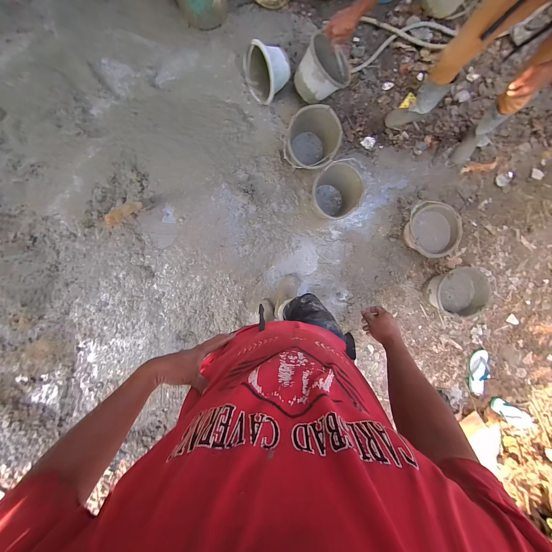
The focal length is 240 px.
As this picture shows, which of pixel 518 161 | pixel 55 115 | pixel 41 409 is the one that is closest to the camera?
pixel 55 115

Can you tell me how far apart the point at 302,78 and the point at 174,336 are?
1623 mm

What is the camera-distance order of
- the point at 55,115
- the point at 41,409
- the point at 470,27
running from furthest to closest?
1. the point at 41,409
2. the point at 55,115
3. the point at 470,27

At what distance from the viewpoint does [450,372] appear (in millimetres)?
1552

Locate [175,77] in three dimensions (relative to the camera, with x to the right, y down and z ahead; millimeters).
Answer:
(-577, -1135, 1355)

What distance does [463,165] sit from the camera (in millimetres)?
1569

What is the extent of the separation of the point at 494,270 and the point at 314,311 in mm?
1595

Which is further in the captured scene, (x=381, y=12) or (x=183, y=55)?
(x=381, y=12)

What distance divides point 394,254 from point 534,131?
4.231 ft

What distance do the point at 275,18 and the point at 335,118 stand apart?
31.60 inches

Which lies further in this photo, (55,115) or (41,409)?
(41,409)

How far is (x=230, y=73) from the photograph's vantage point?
4.536 feet

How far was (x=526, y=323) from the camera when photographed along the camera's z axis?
5.316 feet

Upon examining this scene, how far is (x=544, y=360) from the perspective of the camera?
1631 mm

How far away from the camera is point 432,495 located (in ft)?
0.65

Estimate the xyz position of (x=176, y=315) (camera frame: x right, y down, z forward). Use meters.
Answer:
(-0.586, 0.231, 1.393)

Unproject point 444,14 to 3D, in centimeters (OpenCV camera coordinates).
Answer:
(107.8, -167.2, 151.5)

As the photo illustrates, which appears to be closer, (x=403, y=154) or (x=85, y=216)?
(x=85, y=216)

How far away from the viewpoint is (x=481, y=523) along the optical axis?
0.18 metres

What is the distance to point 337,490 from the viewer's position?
0.19m

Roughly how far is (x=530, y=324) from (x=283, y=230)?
181.1 cm

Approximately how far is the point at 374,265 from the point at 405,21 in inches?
58.76

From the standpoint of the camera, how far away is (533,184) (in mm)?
1617
